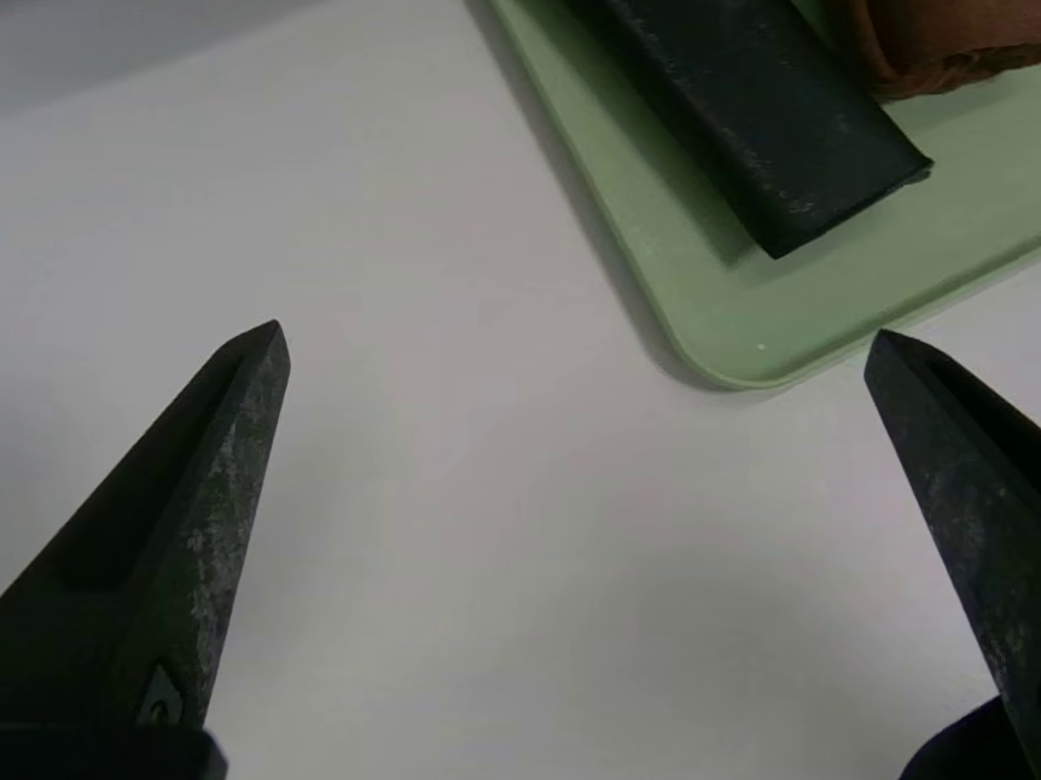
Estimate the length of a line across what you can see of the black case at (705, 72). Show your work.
Real size ≈ 6.8 cm
Endpoints: (657, 112), (792, 3)
Size in pixels = √((792 - 657)² + (112 - 3)²) = 174 px
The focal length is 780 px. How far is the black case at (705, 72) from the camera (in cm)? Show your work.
Depth = focal length × real size / size in pixels = 780 × 6.8 / 174 = 30.5 cm
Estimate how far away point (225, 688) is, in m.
0.267
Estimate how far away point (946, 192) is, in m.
0.331
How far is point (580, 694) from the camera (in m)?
0.278
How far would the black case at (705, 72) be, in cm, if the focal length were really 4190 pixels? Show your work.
Depth = focal length × real size / size in pixels = 4190 × 6.8 / 174 = 163.7 cm
